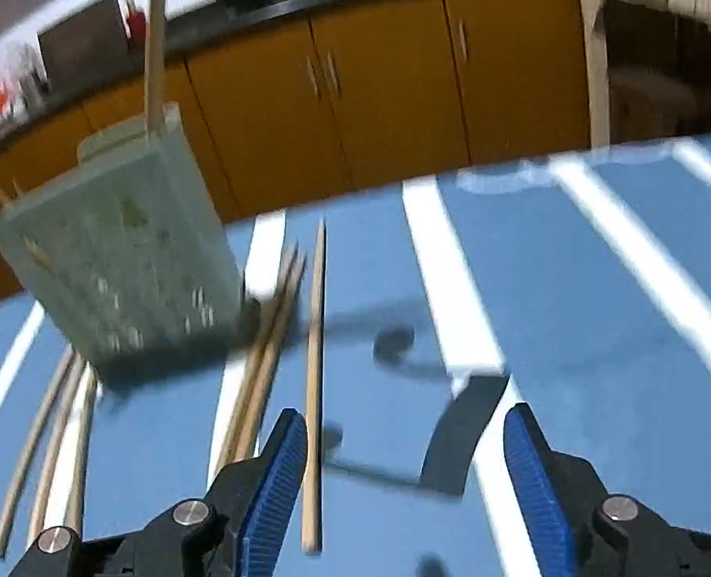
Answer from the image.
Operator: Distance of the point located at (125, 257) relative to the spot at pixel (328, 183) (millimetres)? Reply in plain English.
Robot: About 1302 mm.
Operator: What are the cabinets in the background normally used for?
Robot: They are normally used for storing household items.
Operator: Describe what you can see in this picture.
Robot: Thin wooden sticks and a grey-green container are on a blue and white striped cloth, with my two gripper fingers in front and brown cabinets behind.
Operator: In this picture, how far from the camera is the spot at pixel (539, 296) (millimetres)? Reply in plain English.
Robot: Depth: 272 mm.
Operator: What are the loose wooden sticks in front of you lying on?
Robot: A blue and white striped cloth
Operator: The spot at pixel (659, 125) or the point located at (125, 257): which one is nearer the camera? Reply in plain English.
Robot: The nearer one is the point located at (125, 257).
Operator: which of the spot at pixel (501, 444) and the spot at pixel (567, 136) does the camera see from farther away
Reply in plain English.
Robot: I'd go with the spot at pixel (567, 136).
